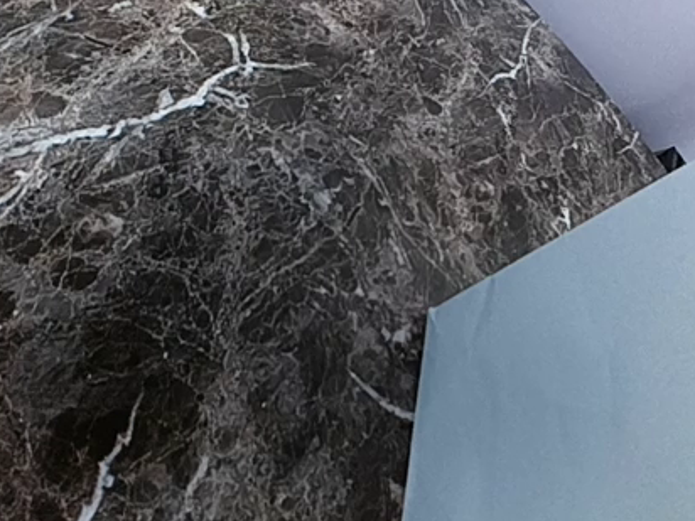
Operator: Who's closer to the camera, the point at (555, 361) or the point at (405, 196)?
Robot: the point at (555, 361)
Operator: Calculate the distance from the point at (420, 19) to the point at (311, 420).
Robot: 0.327m
Operator: Looking at this photo, what's the depth of the point at (164, 39)?
Robot: 0.287m
Operator: what's the real distance the point at (164, 39) to the point at (75, 27)
Robot: 0.050m
Operator: Please tell me the depth of the point at (420, 19) as seen from the camera.
Robot: 0.429m
